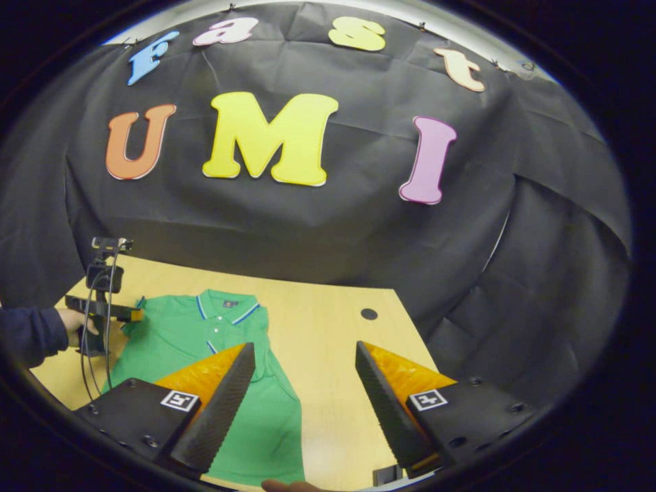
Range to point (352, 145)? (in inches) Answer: 21.7 inches
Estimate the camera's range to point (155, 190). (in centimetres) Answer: 51.6 centimetres
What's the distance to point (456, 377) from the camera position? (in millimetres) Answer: 670 millimetres
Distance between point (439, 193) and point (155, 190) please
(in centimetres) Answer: 91.1 centimetres
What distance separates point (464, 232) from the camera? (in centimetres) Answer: 69.0 centimetres
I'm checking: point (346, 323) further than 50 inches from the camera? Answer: No
